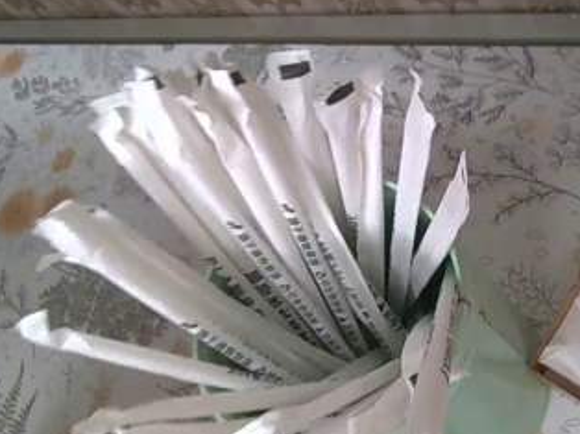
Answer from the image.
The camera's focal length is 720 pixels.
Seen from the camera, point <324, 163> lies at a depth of 0.243m.
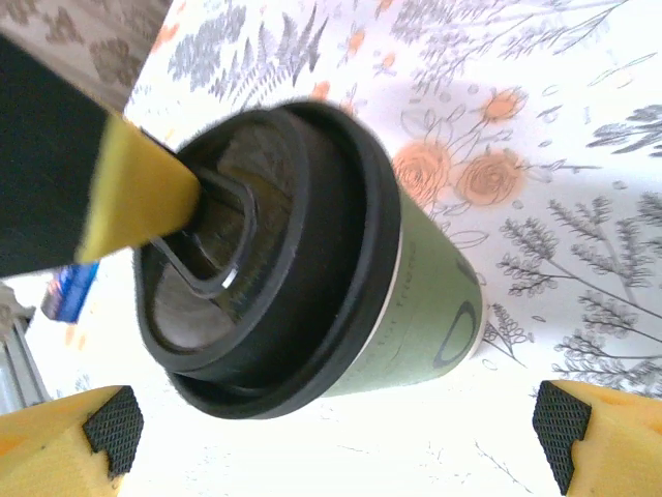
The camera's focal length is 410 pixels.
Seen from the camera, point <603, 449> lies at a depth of 0.072m.
